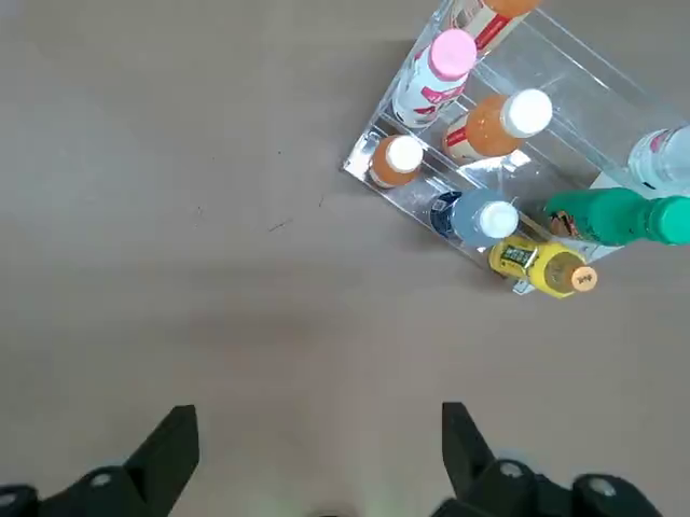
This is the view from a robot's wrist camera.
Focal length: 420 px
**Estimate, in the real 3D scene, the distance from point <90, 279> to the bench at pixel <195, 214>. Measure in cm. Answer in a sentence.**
From point <90, 279> to the bench at pixel <195, 214> it is 20.7 centimetres.

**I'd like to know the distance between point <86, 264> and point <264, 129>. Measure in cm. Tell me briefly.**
The distance of point <86, 264> from point <264, 129> is about 36.2 centimetres.

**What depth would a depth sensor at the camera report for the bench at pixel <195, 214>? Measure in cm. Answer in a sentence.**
Seen from the camera, the bench at pixel <195, 214> lies at a depth of 66.2 centimetres.

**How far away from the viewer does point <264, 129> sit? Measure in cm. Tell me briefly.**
Looking through the camera, point <264, 129> is about 64.5 centimetres away.

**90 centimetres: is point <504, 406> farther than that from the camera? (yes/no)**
no

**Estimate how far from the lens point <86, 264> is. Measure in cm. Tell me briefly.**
The photo places point <86, 264> at a depth of 67.2 centimetres.

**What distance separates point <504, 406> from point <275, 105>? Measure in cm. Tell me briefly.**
As the crow flies, point <504, 406> to point <275, 105> is 62.0 centimetres.

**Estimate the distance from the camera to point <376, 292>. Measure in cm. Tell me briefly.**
The depth at point <376, 292> is 67.9 centimetres.

